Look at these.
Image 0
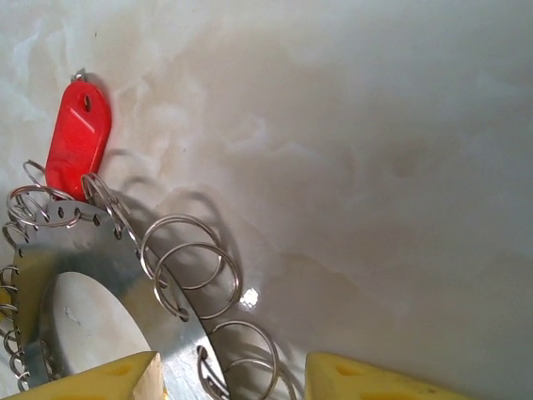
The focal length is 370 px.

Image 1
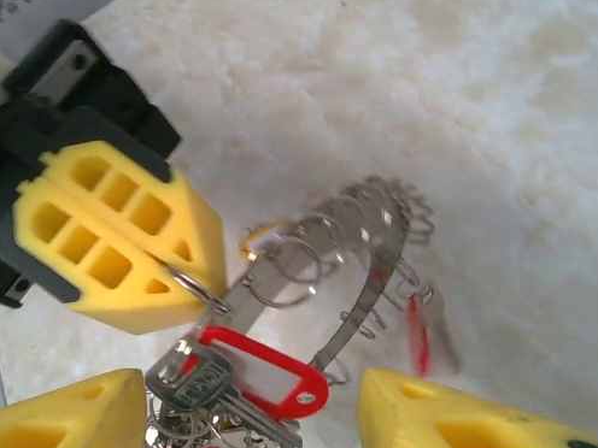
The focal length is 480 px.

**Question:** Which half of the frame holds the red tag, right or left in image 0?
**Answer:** left

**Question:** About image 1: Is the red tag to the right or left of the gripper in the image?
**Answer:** right

